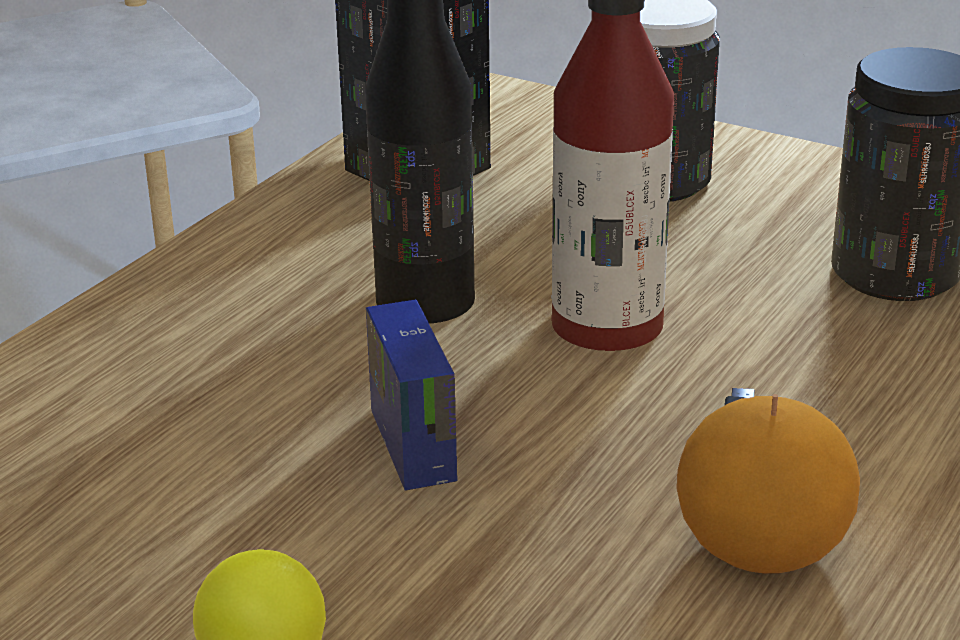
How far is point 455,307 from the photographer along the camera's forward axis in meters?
0.997

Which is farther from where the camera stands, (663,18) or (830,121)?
(830,121)

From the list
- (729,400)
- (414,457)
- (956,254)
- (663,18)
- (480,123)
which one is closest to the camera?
(414,457)

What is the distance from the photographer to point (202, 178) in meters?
2.795

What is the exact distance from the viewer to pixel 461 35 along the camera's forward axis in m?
1.110

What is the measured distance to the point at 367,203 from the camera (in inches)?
44.66

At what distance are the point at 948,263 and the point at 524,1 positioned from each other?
102.47 inches

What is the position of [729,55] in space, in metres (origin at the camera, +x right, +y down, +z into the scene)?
(0.479, -0.508, 3.237)

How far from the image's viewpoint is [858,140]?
0.975 m

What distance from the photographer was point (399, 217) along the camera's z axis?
3.156 ft

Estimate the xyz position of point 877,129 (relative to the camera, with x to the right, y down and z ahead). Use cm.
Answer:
(22.6, -10.9, 96.0)

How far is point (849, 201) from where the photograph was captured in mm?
997

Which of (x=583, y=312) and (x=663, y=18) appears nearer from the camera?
(x=583, y=312)

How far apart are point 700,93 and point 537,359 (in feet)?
0.795

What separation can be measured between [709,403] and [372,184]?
0.754 ft

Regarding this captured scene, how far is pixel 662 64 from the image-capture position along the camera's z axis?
1074 millimetres

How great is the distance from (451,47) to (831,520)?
34.6cm

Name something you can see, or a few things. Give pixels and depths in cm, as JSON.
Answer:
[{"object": "jar", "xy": [901, 176], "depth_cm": 96.4}, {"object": "box", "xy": [412, 394], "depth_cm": 82.3}]
